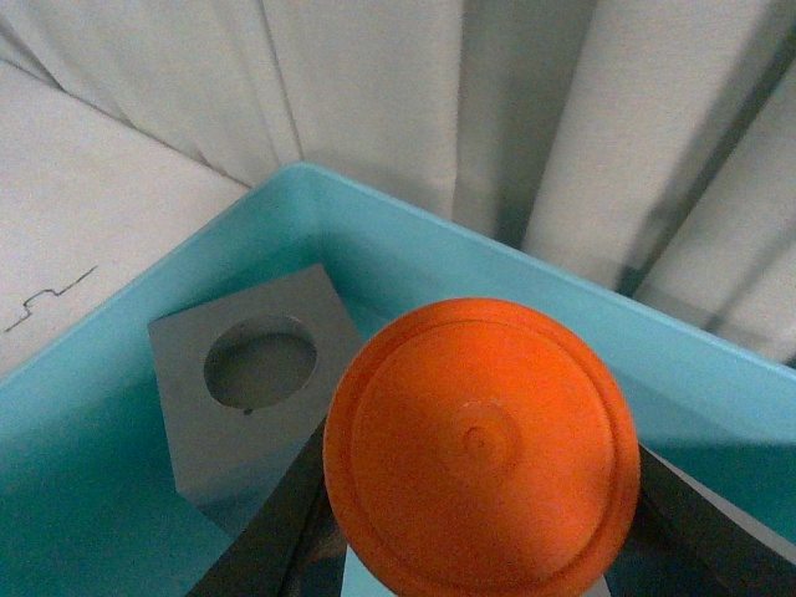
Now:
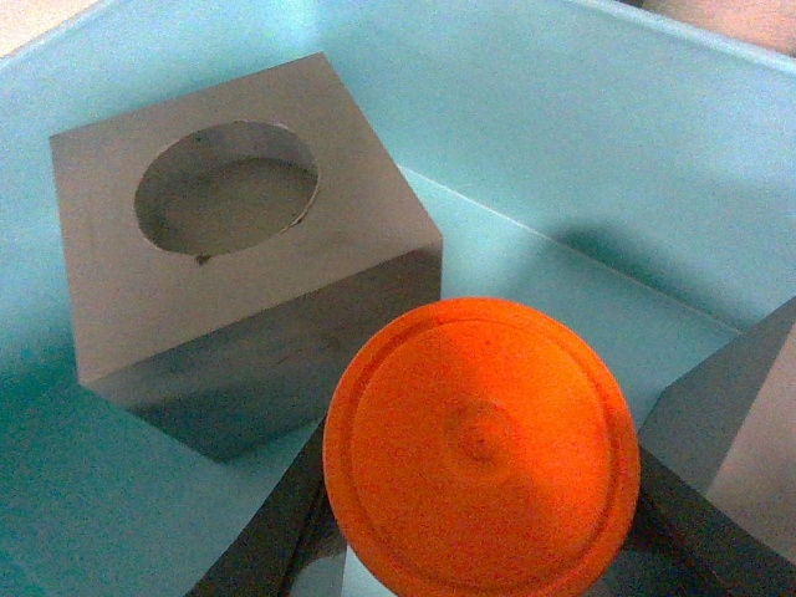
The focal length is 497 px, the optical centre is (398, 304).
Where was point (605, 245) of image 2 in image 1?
hidden
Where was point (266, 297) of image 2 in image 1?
[287, 436]
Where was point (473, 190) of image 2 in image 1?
hidden
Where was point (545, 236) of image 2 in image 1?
hidden
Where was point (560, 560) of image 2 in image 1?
moved
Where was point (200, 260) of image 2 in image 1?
[246, 412]
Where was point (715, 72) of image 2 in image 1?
[557, 294]
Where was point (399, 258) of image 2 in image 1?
hidden
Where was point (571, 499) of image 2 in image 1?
moved
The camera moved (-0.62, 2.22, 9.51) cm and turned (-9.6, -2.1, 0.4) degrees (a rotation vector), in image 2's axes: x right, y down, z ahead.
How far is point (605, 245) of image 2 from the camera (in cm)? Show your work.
Same point in image 1: hidden, so can't triangulate
Estimated depth ~ 21.8 cm
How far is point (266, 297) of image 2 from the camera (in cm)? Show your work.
Same point in image 1: (287, 436)
Lens distortion: small
Corrected for the turn = (287, 436) rotated by (9.6, 2.1, -0.4) degrees = (310, 350)
Shift in y = 350 - 297 = 53 px
Pixels from centre = 350 - 304 = 46 px
Depth = (focal length * move down - pixels from centre * move ahead) / shift = (497 * 2.22 - 46 * 9.51) / 53 = (1103.34 - 437.46) / 53 = 665.88 / 53 = 12.6 cm
